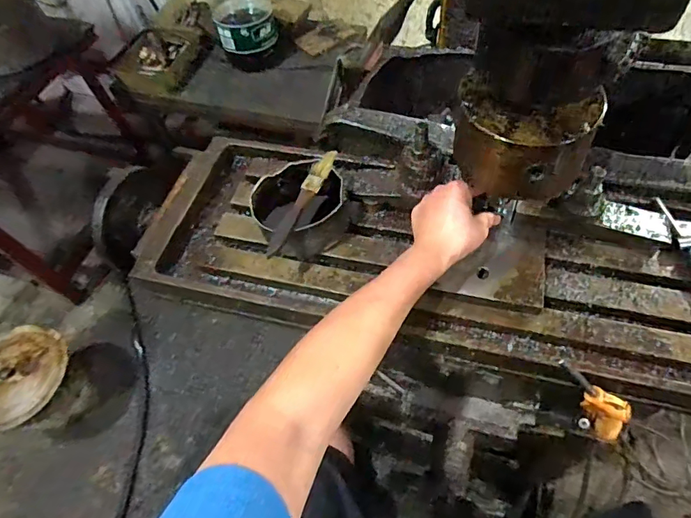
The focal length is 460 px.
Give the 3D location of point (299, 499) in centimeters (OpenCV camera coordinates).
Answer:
(-2.8, 15.4, 31.2)

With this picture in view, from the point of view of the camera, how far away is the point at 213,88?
144.9cm

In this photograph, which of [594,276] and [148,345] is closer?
[594,276]

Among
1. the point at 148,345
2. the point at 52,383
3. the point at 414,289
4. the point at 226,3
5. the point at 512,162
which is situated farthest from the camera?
the point at 148,345

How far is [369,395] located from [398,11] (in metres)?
0.54

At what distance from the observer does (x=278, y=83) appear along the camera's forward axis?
1475mm

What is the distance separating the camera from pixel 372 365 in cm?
39.3

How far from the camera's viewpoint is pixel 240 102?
4.877ft

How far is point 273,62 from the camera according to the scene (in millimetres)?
1457

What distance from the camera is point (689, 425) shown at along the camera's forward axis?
1184 millimetres

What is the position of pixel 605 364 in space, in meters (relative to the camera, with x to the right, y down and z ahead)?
(0.267, 0.106, 0.460)

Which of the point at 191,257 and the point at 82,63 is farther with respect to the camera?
the point at 82,63

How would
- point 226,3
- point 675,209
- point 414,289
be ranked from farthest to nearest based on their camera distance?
point 226,3, point 675,209, point 414,289

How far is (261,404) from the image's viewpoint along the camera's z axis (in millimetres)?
331

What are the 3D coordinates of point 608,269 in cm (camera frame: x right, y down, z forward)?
(29.7, 1.0, 49.8)

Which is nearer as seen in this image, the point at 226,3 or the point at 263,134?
the point at 226,3

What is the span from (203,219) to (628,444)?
1.22 m

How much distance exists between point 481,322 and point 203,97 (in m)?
1.28

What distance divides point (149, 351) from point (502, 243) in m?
1.29

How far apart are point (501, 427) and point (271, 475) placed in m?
0.39

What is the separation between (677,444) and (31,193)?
2.35 metres

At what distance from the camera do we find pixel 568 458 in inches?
40.18

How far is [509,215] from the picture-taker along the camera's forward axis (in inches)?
20.48
